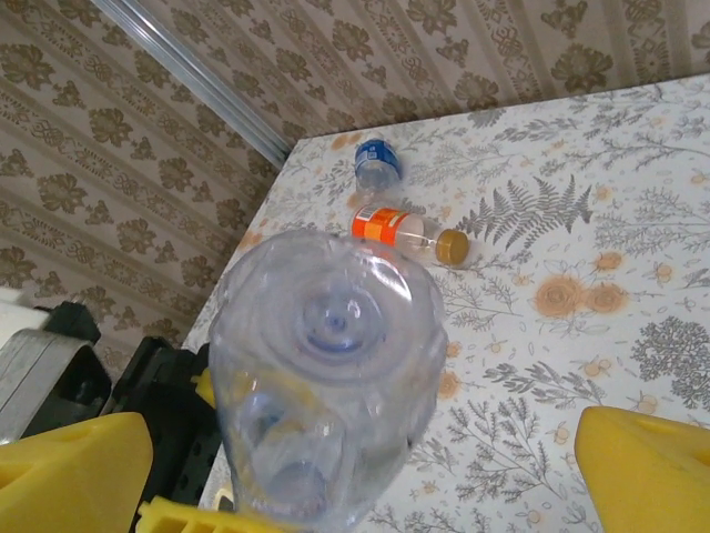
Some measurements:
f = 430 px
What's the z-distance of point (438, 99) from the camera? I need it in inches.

26.0

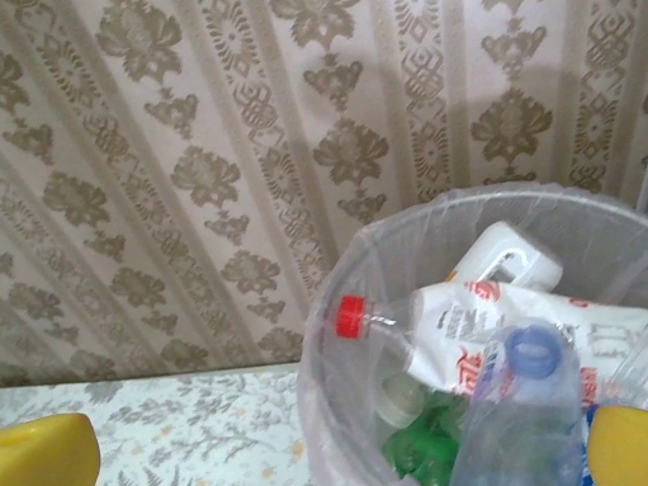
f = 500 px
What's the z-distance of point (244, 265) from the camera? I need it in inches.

22.0

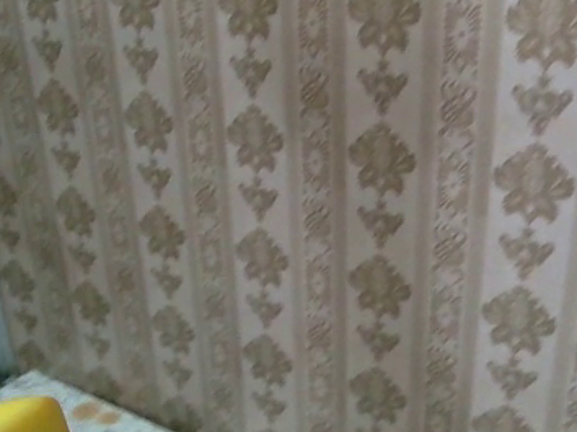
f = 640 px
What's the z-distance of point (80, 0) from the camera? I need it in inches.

28.2

